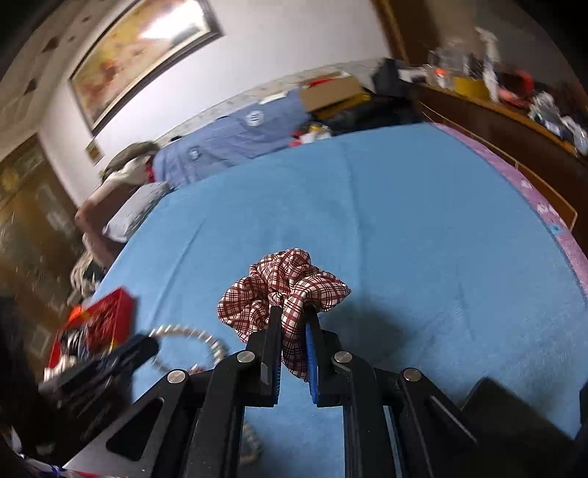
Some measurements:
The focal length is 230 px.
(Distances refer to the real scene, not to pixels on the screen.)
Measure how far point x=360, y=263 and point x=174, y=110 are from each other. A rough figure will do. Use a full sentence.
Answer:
The direct distance between point x=360, y=263 and point x=174, y=110 works out to 2.16m.
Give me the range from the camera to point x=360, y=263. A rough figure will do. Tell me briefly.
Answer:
Measured from the camera, point x=360, y=263 is 0.23m away.
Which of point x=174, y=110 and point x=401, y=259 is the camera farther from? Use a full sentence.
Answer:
Looking at point x=174, y=110 and point x=401, y=259, the one further back is point x=174, y=110.
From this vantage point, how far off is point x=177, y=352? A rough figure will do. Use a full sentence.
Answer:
Seen from the camera, point x=177, y=352 lies at a depth of 0.22m.
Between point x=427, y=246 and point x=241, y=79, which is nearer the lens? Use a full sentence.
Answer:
Out of point x=241, y=79 and point x=427, y=246, closest to the camera is point x=427, y=246.
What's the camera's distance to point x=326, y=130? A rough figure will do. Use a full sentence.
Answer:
As far as I can tell, point x=326, y=130 is 1.00m from the camera.
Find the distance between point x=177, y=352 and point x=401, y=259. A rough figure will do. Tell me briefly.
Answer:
The distance separating point x=177, y=352 and point x=401, y=259 is roughly 0.27m.
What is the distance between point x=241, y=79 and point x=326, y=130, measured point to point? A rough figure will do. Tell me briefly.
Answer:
The distance separating point x=241, y=79 and point x=326, y=130 is roughly 1.00m.
